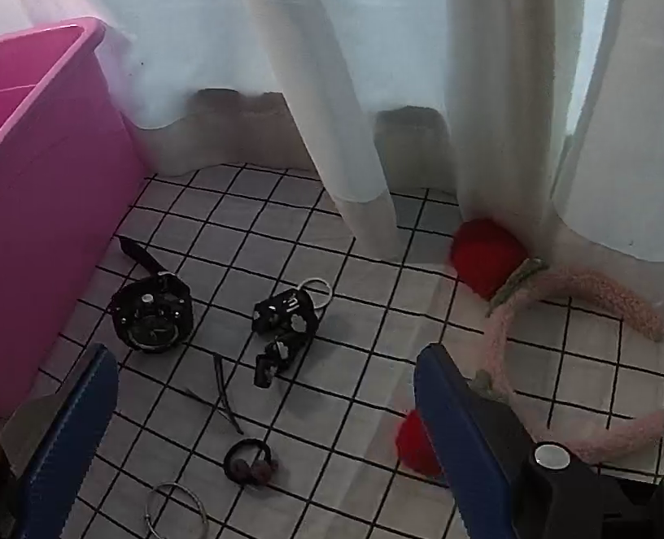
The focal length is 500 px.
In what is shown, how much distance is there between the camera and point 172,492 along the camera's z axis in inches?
12.88

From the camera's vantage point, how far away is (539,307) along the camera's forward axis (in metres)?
0.370

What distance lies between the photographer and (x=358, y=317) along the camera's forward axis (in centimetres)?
38.9

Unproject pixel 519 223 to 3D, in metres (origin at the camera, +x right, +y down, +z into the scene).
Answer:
(0.142, -0.033, 0.358)

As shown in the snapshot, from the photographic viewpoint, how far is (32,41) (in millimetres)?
400

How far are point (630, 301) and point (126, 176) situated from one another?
0.475 metres

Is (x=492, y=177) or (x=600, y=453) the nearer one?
(x=600, y=453)

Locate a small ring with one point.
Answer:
[285, 324]

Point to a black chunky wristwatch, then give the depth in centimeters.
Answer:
[152, 316], 36.5 centimeters

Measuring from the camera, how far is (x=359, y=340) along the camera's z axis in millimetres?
378

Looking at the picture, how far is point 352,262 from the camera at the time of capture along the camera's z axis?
0.418 meters

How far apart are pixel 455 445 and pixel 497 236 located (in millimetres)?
300

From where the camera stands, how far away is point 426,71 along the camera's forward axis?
352mm

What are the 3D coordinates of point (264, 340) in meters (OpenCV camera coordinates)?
(-0.053, 0.056, 0.390)

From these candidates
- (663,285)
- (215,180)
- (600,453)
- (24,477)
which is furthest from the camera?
(215,180)

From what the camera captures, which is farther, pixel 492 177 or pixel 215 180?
pixel 215 180

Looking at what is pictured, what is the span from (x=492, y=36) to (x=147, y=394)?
0.354 meters

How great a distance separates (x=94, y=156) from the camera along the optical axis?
415mm

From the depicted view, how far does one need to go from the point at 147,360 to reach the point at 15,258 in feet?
0.453
